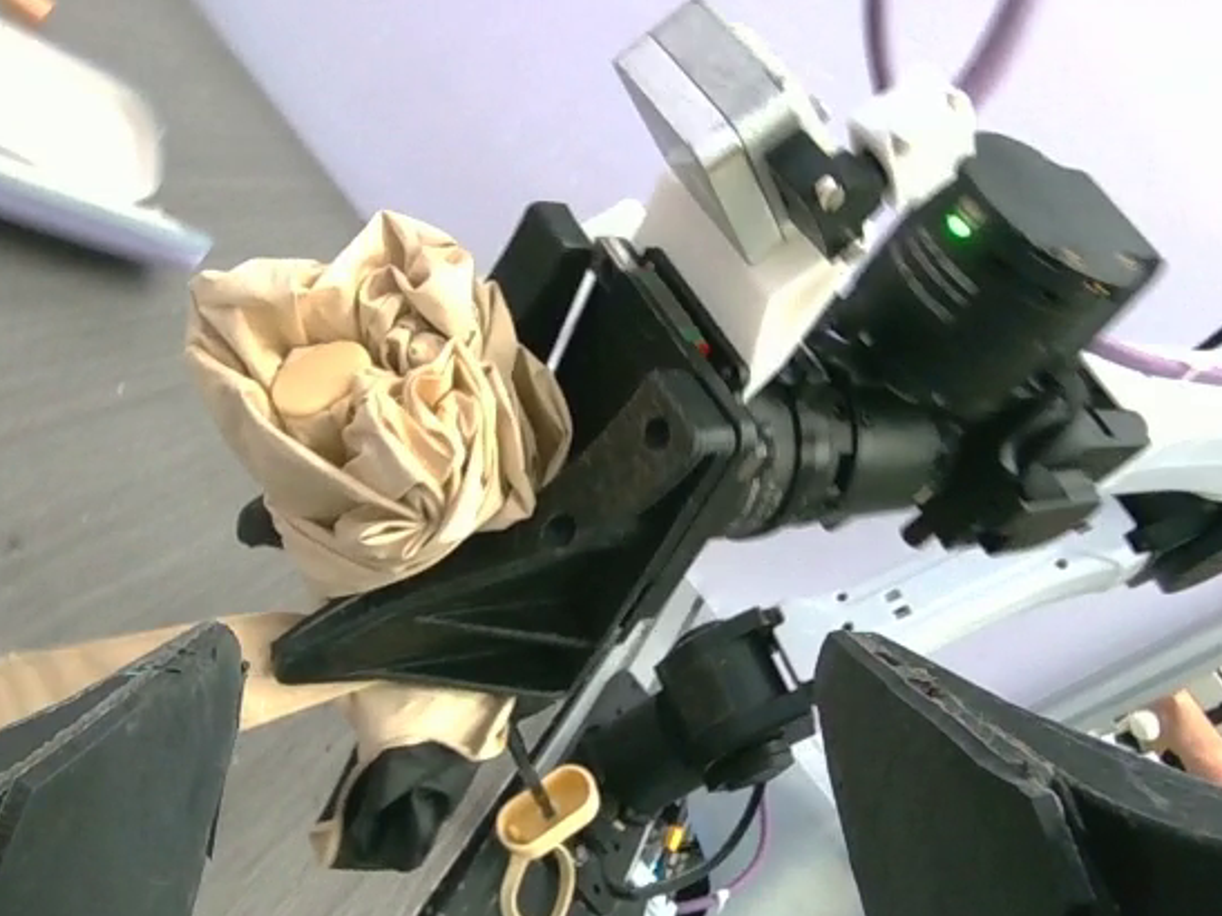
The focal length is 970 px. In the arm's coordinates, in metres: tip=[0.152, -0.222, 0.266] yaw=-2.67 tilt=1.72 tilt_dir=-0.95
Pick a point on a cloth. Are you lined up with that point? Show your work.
Cloth: pixel (385, 405)
Spot straight below the gripper: below the image
Gap right in the image ≈ -0.028 m
Gap up in the image ≈ 0.059 m
Image right, in the arm's axes = (cos(yaw), sin(yaw)) = (cos(-2.67), sin(-2.67)) = (-0.891, -0.454)
Image up, in the arm's axes = (-sin(yaw), cos(yaw)) = (0.454, -0.891)
Move = gap right × image right + gap up × image up = -0.028 × (-0.891, -0.454) + 0.059 × (0.454, -0.891) = (0.052, -0.040) m
Goal = tip + move = (0.152, -0.222) + (0.052, -0.040) = (0.204, -0.262) m
Length of the move = √(0.052² + (-0.040)²) = 0.066 m
Lined up (within 0.02 m)? 0.066 ≥ 0.02, so no
